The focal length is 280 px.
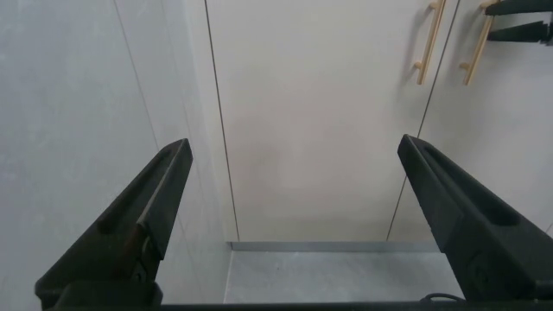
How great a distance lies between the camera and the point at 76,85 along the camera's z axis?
220mm

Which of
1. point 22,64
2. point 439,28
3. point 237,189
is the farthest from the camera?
point 237,189

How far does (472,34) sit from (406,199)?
37.2 cm

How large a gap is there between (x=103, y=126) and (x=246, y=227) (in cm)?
52.8

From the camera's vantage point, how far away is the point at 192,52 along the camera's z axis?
0.48 metres

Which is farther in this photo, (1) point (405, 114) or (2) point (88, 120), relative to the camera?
(1) point (405, 114)

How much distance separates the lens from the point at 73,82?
217mm

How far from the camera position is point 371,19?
0.46m

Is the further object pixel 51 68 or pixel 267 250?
pixel 267 250

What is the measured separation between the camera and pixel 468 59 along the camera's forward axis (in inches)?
19.21

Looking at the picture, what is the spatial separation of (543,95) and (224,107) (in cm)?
61.0

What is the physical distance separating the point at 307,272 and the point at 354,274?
0.422 ft

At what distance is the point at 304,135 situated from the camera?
57.6 centimetres

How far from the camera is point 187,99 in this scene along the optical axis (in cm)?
45.8

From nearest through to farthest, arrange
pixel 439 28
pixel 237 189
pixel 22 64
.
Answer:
pixel 22 64 → pixel 439 28 → pixel 237 189

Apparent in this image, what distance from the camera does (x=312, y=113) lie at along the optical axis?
54.9 centimetres

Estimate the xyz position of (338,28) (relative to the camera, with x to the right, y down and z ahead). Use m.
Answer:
(0.105, -0.216, 0.462)

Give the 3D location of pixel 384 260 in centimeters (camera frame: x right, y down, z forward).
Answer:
(31.1, 28.4, 78.7)

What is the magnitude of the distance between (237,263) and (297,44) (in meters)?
0.59

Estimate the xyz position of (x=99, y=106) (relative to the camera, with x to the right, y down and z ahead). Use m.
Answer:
(-0.155, -0.047, 0.247)

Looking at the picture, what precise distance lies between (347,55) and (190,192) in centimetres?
35.9

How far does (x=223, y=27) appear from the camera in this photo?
0.46m
